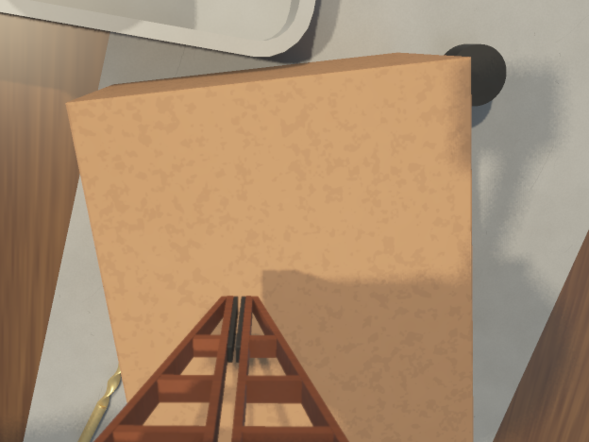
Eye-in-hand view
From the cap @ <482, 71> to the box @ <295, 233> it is 12 cm.
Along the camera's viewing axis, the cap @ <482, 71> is 26 cm out.
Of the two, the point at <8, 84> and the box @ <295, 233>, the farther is the point at <8, 84>.
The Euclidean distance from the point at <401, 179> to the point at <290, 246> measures 4 cm.
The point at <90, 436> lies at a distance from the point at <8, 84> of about 18 cm.
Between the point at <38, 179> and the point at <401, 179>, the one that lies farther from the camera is the point at <38, 179>.
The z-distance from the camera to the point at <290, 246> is 20 cm.
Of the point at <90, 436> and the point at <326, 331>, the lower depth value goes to the point at <326, 331>.
